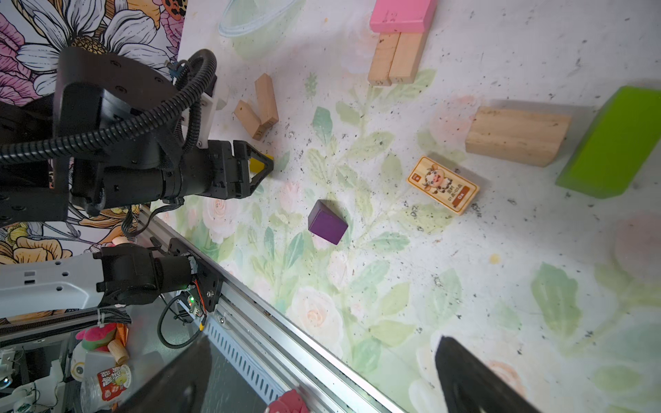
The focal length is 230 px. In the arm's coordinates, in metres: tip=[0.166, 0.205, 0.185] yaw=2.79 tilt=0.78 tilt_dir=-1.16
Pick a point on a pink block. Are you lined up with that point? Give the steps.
Pink block: pixel (398, 16)
Spot straight below the gripper: (417, 280)
Gap right in the image: about -0.006 m
Gap up in the image: about 0.250 m
Image right, in the arm's axes = (cos(yaw), sin(yaw)) = (cos(2.79), sin(2.79)) = (-0.939, 0.344)
Image up, in the arm's axes = (-sin(yaw), cos(yaw)) = (-0.344, -0.939)
Move = gap right * image right + gap up * image up = -0.006 * (-0.939, 0.344) + 0.250 * (-0.344, -0.939) = (-0.080, -0.237) m
New position = tip + move = (0.166, 0.205) + (-0.080, -0.237) = (0.086, -0.032) m
Distance to move = sqrt((-0.080)^2 + (-0.237)^2) = 0.250 m
Lined up (within 0.02 m)? 0.250 >= 0.02, so no
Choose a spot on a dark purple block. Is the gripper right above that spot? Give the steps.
Dark purple block: pixel (327, 224)
Spot straight below the gripper: (417, 280)
Gap right in the image: about -0.099 m
Gap up in the image: about 0.055 m
Image right, in the arm's axes = (cos(yaw), sin(yaw)) = (cos(2.79), sin(2.79)) = (-0.939, 0.344)
Image up, in the arm's axes = (-sin(yaw), cos(yaw)) = (-0.344, -0.939)
Move = gap right * image right + gap up * image up = -0.099 * (-0.939, 0.344) + 0.055 * (-0.344, -0.939) = (0.074, -0.086) m
New position = tip + move = (0.166, 0.205) + (0.074, -0.086) = (0.240, 0.119) m
Distance to move = sqrt(0.074^2 + (-0.086)^2) = 0.113 m
Lined up (within 0.02 m)? 0.113 >= 0.02, so no
